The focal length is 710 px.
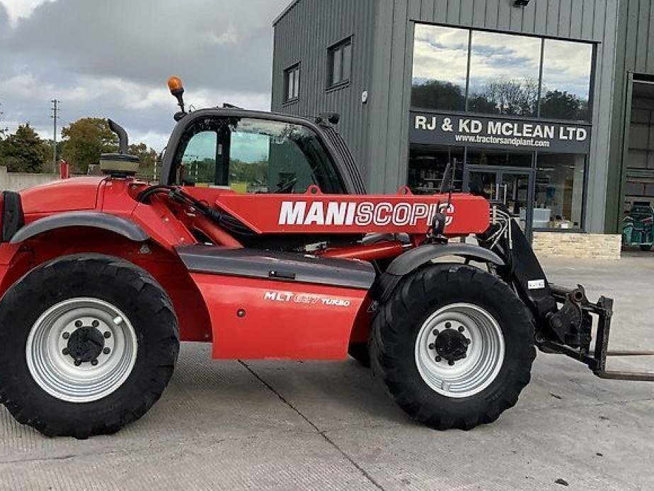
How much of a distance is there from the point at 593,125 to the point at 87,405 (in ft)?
47.5

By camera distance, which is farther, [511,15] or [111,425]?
[511,15]

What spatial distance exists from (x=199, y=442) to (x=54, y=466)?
0.82 metres

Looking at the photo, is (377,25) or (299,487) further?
(377,25)

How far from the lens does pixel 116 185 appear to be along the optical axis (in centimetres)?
476

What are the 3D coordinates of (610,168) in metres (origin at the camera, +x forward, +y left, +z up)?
(16.49, -6.67, 1.80)

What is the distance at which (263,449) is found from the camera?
4274 mm

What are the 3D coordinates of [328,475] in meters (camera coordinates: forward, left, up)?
(3.94, -0.01, -1.25)

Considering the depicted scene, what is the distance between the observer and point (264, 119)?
5053 millimetres

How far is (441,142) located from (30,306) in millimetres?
11889

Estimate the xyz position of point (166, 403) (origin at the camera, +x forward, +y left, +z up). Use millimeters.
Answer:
(4998, 1113, -1096)

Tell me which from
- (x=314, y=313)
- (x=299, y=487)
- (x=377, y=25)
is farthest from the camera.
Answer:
(x=377, y=25)

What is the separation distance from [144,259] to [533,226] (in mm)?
12777

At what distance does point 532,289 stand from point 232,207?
7.59ft

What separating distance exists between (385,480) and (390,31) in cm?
1187

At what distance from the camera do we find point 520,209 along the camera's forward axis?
1597 cm

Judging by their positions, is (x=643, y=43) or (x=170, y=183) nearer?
(x=170, y=183)

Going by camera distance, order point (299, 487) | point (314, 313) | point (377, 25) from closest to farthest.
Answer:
point (299, 487) < point (314, 313) < point (377, 25)

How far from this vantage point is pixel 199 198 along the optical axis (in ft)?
16.2

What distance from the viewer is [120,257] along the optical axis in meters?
4.75

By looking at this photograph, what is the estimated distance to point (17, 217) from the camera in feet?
14.5

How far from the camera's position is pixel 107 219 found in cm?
442

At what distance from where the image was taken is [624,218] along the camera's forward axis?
20.4 metres
